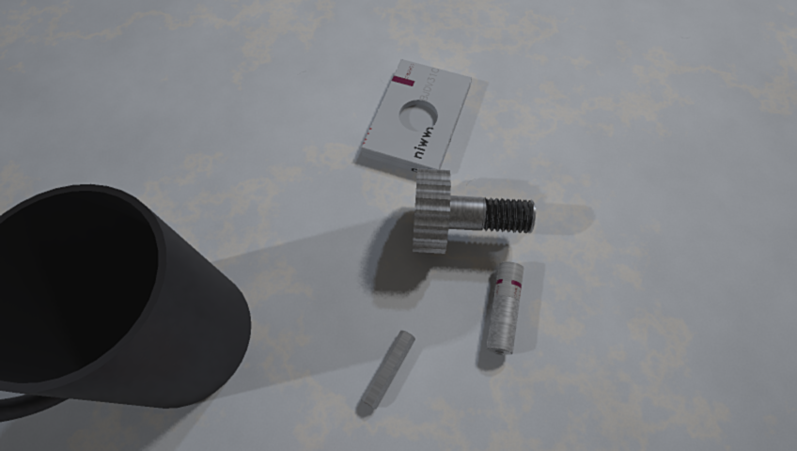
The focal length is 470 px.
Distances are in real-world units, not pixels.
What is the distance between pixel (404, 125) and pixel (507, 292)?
132 millimeters

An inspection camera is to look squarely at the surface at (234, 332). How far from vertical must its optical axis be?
90 deg

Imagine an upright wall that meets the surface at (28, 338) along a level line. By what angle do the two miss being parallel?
0 deg

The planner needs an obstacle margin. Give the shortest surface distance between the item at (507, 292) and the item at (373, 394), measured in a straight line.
39 millimeters

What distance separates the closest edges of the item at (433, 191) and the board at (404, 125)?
14 millimeters

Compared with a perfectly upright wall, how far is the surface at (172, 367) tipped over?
0 deg

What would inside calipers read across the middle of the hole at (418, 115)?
26 millimeters

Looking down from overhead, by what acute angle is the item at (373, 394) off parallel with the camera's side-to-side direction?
60 deg

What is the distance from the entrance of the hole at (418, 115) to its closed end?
5 millimeters

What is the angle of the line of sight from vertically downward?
24 deg

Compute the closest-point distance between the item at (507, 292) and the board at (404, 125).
70 millimeters

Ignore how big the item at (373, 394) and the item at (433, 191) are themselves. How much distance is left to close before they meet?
44 millimeters

